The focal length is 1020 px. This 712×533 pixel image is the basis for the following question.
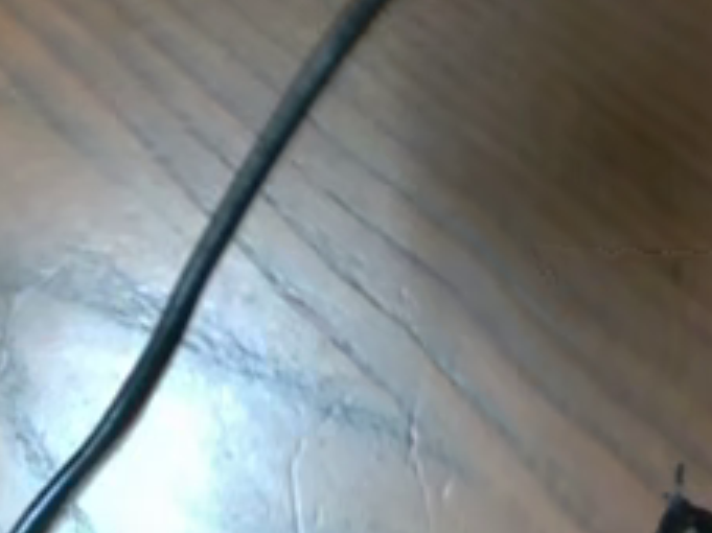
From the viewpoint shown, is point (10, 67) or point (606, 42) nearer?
point (606, 42)

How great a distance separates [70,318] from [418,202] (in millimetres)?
77

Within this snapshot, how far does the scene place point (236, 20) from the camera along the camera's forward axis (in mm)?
199

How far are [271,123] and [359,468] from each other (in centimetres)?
6.9

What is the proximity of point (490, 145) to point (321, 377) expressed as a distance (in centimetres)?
5.4

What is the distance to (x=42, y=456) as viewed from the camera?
217mm

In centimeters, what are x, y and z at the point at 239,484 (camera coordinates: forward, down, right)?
(20.9, 4.5, -2.4)

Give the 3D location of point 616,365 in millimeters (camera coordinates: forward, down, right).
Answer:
(194, 17, 43)

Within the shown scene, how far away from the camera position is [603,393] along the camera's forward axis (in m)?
0.194

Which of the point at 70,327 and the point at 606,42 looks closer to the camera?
the point at 606,42

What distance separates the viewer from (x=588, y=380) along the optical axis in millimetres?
195

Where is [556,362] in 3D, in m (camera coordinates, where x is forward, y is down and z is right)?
(0.195, 0.017, 0.034)

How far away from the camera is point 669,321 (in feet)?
0.628

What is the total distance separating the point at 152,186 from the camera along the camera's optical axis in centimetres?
20.6

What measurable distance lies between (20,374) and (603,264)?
0.394 ft

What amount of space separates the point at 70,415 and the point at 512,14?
12.0 cm

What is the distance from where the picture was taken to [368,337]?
20.1cm

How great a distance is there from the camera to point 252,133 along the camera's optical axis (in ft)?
0.658

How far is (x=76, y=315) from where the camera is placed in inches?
8.35

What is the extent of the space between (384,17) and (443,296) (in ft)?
0.173
